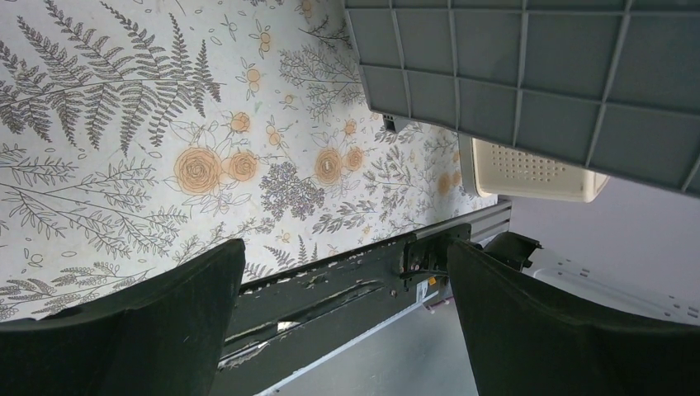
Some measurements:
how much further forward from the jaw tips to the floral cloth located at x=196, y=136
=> Only counting the approach direction, the floral cloth located at x=196, y=136 is forward of the fingertip plane by 14.8cm.
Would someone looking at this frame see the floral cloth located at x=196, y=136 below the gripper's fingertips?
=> No.
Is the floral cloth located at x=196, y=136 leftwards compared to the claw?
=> yes
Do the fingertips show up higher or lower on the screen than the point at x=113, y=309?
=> In the photo, the fingertips appear higher than the point at x=113, y=309.
